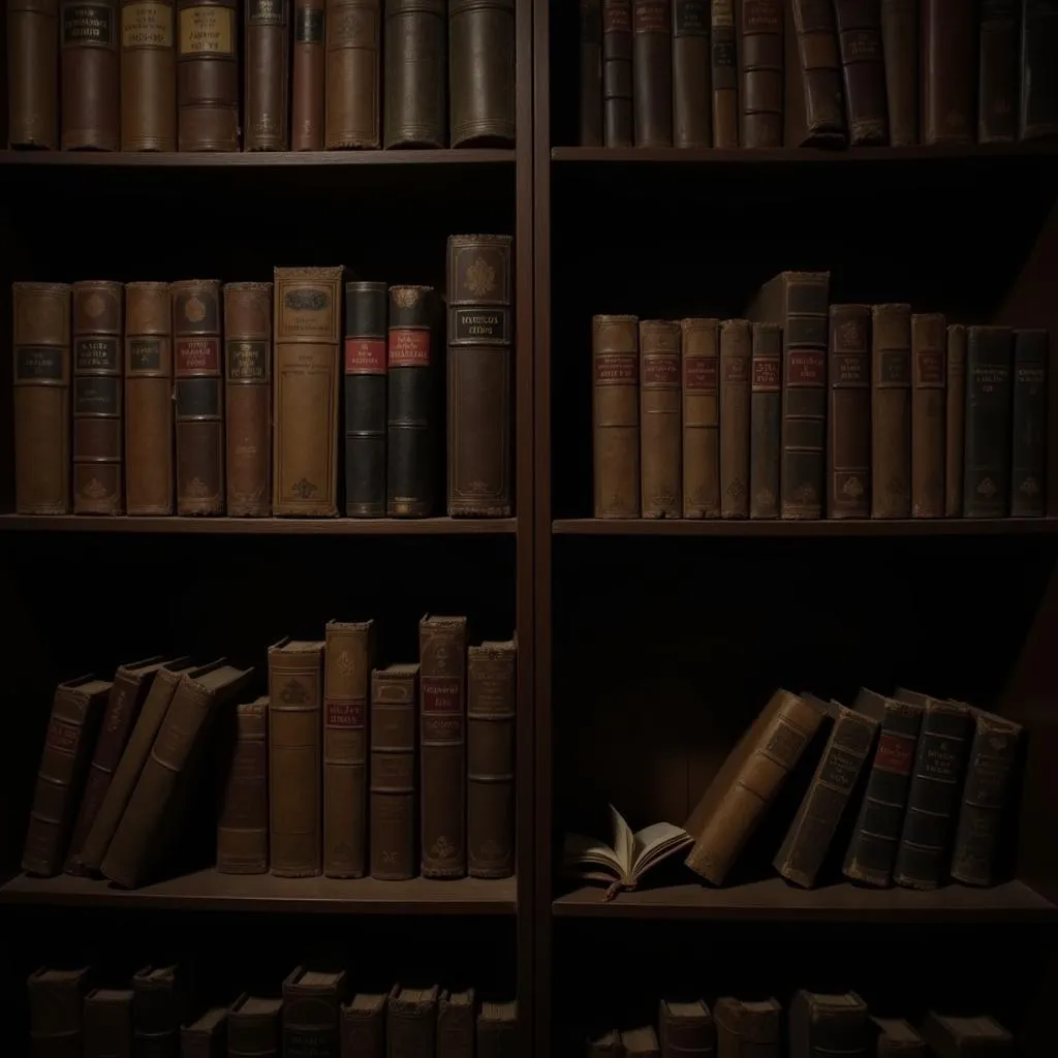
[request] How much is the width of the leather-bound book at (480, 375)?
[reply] 0.2 feet.
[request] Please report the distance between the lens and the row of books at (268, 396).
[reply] 4.6 feet.
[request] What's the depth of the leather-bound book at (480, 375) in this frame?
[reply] 4.5 feet.
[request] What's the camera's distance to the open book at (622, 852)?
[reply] 4.7 feet.
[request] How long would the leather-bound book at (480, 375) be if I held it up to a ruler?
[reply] 0.9 feet.
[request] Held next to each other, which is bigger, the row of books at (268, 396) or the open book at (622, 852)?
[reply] The row of books.
